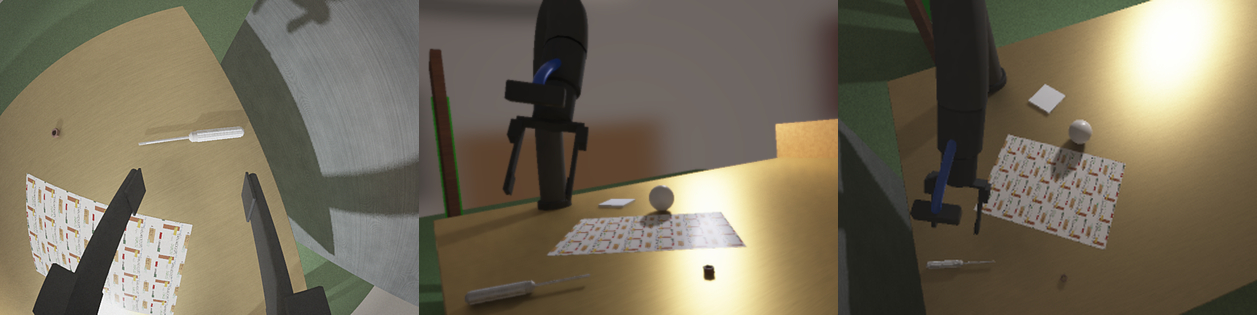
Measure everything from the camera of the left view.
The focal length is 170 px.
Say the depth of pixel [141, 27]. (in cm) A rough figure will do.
20 cm, roughly.
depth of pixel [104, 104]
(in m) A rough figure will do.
0.19 m from the camera.
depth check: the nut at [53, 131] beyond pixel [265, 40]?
no
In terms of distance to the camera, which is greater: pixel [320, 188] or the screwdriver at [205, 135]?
I'd go with pixel [320, 188].
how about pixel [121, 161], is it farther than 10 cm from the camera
yes
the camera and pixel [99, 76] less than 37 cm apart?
yes
